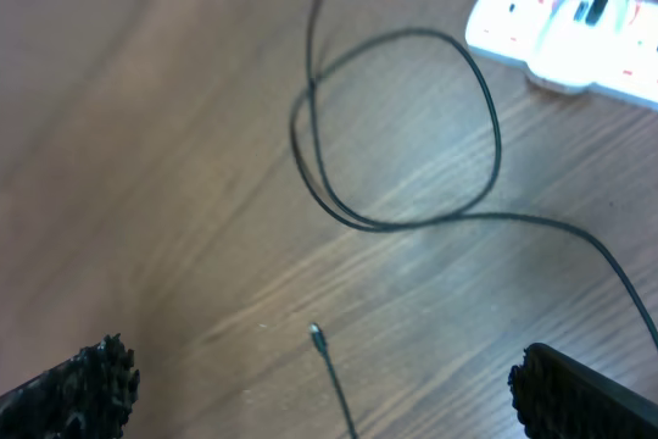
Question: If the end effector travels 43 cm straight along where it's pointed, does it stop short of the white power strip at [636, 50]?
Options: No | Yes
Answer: No

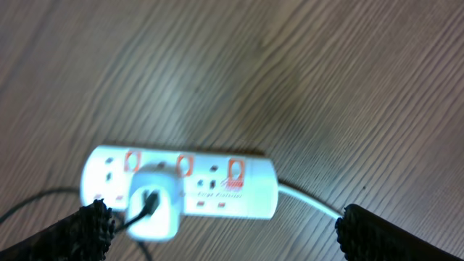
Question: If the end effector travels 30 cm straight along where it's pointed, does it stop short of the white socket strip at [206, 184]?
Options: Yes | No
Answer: No

